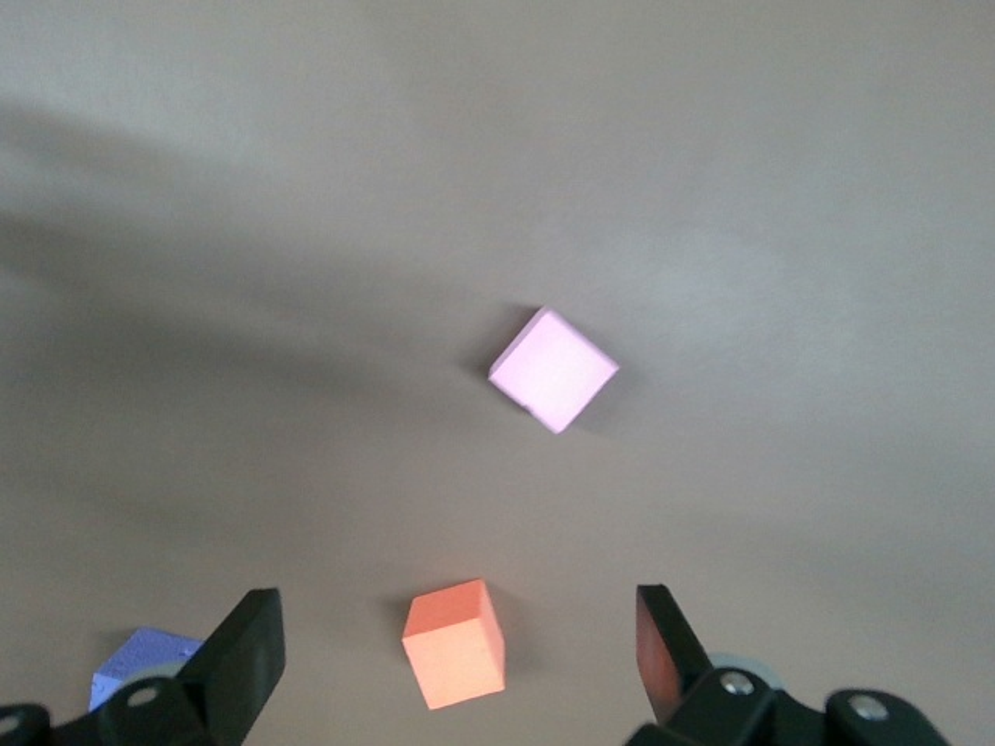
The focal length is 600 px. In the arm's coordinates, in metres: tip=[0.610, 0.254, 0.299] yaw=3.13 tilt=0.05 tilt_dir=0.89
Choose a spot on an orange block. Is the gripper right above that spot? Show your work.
Orange block: at (454, 644)
Going straight down, the gripper lands at: (495, 391)
Offset right in the picture ≈ -0.031 m
Offset up in the picture ≈ -0.174 m
Picture right, in the arm's axes = (cos(yaw), sin(yaw)) = (cos(3.13), sin(3.13)) = (-1.000, 0.012)
Picture up, in the arm's axes = (-sin(yaw), cos(yaw)) = (-0.012, -1.000)
Move = offset right · picture right + offset up · picture up = -0.031 · (-1.000, 0.012) + (-0.174) · (-0.012, -1.000) = (0.033, 0.174) m
Goal = tip + move = (0.610, 0.254) + (0.033, 0.174) = (0.643, 0.428) m
Distance to move = √(0.033² + 0.174²) = 0.177 m
Lined up (within 0.02 m)? 0.177 ≥ 0.02, so no
